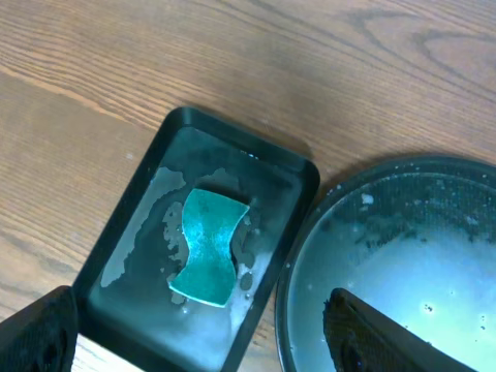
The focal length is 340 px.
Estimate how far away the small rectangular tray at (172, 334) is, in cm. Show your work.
Physical size ≈ 19.6 cm
Opposite edges: (114, 213), (272, 286)
Size in pixels = sqrt((272 - 114)^2 + (286 - 213)^2) = 174 px
Depth = focal length * physical size / size in pixels = 340 * 19.6 / 174 = 38.3 cm
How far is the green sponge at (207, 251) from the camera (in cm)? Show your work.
Physical size ≈ 11.4 cm
Opposite edges: (199, 301), (218, 194)
Size in pixels = sqrt((218 - 199)^2 + (301 - 194)^2) = 109 px
Depth = focal length * physical size / size in pixels = 340 * 11.4 / 109 = 35.6 cm
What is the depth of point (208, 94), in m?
0.43
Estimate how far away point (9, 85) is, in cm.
45.3
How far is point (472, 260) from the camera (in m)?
0.37
